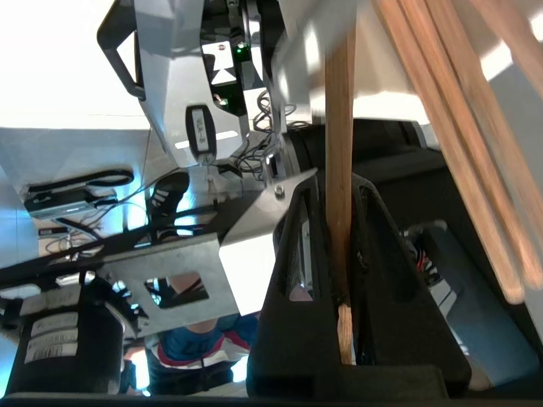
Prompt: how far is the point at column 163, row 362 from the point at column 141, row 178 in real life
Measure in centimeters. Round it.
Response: 64 cm

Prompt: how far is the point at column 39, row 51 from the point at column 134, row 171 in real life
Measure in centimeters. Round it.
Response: 49 cm

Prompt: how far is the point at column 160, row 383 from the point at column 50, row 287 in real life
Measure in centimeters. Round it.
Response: 114 cm

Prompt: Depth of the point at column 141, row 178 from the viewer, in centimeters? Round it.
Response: About 125 cm from the camera.

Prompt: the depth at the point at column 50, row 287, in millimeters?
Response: 333 mm.

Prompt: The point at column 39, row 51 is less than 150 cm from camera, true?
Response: Yep

